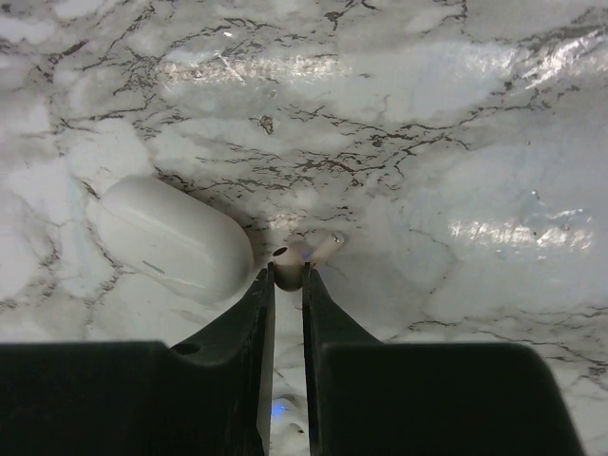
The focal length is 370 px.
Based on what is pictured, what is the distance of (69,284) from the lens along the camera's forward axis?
0.193 m

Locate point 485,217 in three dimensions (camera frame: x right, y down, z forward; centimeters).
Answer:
(6.5, -0.5, 13.4)

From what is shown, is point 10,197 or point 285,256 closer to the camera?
point 285,256

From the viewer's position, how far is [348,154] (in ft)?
0.453

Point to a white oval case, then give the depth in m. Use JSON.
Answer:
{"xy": [176, 238], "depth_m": 0.140}

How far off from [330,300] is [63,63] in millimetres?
146

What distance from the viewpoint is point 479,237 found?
13.7 cm

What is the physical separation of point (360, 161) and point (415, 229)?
0.033 m

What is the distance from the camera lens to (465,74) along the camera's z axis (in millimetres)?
121

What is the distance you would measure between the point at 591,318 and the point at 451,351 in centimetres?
14.1

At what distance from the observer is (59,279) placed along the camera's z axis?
0.194 m

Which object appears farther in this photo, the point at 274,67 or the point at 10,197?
the point at 10,197

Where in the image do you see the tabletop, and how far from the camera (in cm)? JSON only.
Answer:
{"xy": [427, 114], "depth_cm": 12.7}

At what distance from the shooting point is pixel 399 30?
12.1cm

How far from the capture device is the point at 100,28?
14.3 centimetres

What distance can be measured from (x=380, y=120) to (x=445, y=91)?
0.90 inches

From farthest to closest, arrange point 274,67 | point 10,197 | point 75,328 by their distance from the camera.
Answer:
point 75,328 → point 10,197 → point 274,67

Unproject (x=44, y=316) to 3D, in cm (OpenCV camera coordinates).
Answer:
(-14.6, 4.8, 20.6)

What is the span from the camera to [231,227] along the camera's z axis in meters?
0.145
